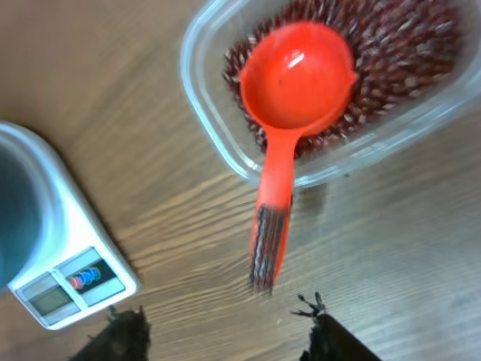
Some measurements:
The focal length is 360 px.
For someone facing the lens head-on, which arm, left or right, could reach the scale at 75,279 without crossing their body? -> right
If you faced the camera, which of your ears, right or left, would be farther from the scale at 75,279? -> left
